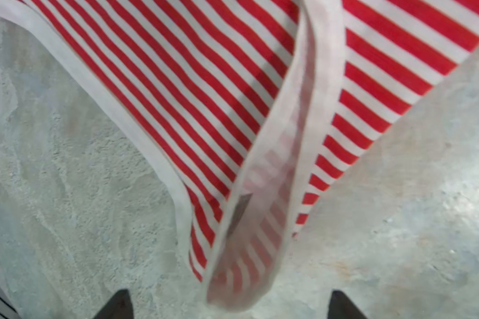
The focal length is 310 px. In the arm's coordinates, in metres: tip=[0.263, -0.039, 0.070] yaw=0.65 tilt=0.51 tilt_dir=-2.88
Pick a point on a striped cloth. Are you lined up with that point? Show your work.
Striped cloth: pixel (190, 1)
Where the gripper would land: (288, 202)
Error right in the image ≈ -0.050 m
Error up in the image ≈ 0.087 m
Image right, in the arm's axes = (cos(yaw), sin(yaw)) = (cos(0.65), sin(0.65)) = (0.796, 0.605)
Image up, in the arm's axes = (-sin(yaw), cos(yaw)) = (-0.605, 0.796)
Move = error right × image right + error up × image up = -0.050 × (0.796, 0.605) + 0.087 × (-0.605, 0.796) = (-0.092, 0.039) m
Target = tip + move = (0.263, -0.039) + (-0.092, 0.039) = (0.171, 0.000) m
Distance to move = √((-0.092)² + 0.039²) = 0.100 m
Lined up (within 0.02 m)? 0.100 ≥ 0.02, so no
